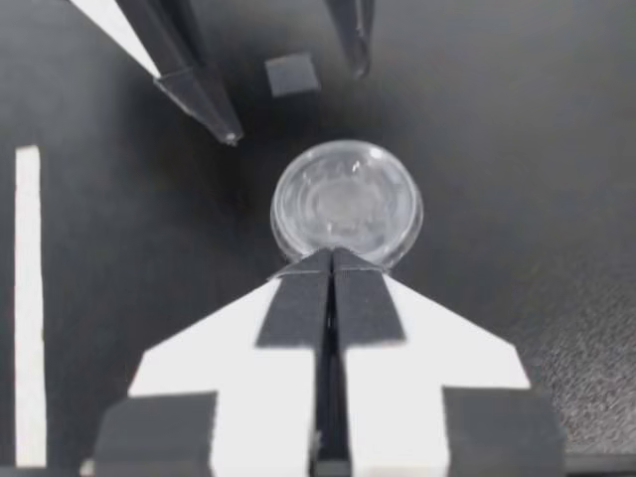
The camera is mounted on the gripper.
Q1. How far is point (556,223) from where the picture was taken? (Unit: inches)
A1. 8.7 inches

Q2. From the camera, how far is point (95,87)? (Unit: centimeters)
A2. 25.7 centimeters

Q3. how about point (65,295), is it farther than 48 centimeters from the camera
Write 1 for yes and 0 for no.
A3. 0

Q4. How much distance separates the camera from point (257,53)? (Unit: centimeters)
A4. 26.1 centimeters

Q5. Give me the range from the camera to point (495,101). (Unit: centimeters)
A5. 24.5 centimeters

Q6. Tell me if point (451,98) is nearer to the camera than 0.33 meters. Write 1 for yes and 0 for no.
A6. 1

